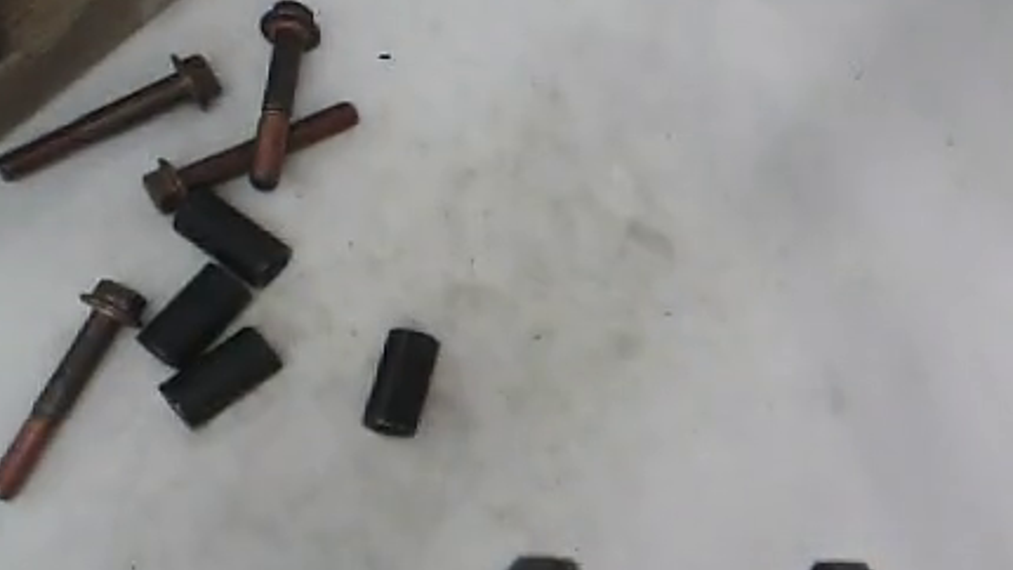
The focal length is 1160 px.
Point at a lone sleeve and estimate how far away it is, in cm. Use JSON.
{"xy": [399, 385], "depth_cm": 37.8}
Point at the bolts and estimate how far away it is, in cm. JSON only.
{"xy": [111, 121], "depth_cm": 38.6}
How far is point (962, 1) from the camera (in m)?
0.503
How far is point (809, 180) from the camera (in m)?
0.458
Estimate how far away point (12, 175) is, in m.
0.377
